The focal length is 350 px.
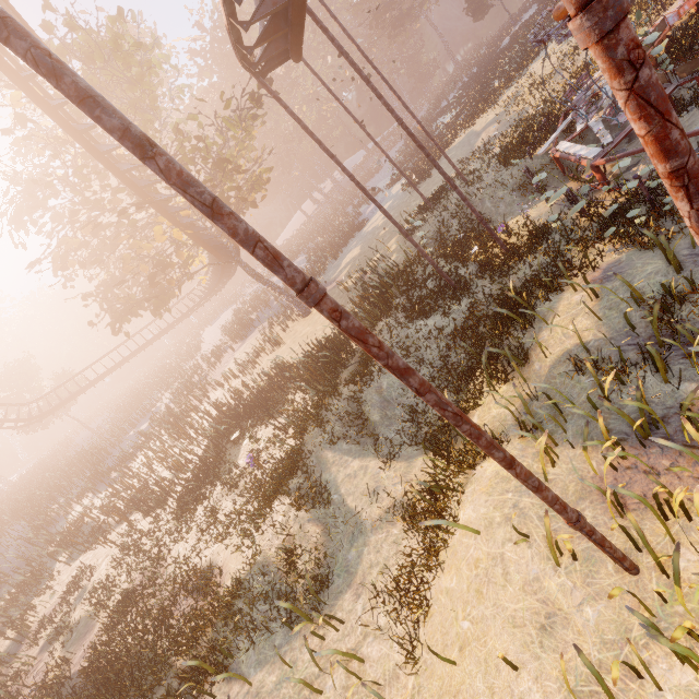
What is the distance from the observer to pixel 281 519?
396 inches

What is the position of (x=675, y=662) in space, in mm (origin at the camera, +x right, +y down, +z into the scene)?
(3434, 3296, 3682)

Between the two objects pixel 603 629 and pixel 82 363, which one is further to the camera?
pixel 82 363

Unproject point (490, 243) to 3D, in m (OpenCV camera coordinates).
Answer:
(5.63, -4.24, 13.91)

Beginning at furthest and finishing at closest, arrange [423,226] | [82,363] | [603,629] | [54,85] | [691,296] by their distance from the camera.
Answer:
[82,363] → [423,226] → [691,296] → [603,629] → [54,85]

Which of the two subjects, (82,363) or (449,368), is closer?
(449,368)

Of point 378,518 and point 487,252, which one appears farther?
point 487,252

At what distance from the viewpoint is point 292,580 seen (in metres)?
8.88

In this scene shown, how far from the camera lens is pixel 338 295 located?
77.8 ft

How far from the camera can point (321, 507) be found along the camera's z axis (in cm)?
977

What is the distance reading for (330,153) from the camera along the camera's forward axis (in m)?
10.9

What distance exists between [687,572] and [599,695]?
176 cm

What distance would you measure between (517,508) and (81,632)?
16.1 meters

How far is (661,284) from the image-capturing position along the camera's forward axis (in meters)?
6.46

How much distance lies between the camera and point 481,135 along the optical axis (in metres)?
23.1

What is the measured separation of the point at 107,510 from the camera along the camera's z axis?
19.9 metres

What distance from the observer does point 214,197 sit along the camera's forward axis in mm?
2348

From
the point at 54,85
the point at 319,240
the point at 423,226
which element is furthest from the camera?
the point at 319,240

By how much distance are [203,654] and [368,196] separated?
13511 millimetres

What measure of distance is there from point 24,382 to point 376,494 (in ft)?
157

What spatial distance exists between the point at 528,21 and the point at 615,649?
1966 inches

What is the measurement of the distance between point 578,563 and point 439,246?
47.9 feet

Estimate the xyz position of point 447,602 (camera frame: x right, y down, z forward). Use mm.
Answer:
(1759, 4550, 6289)
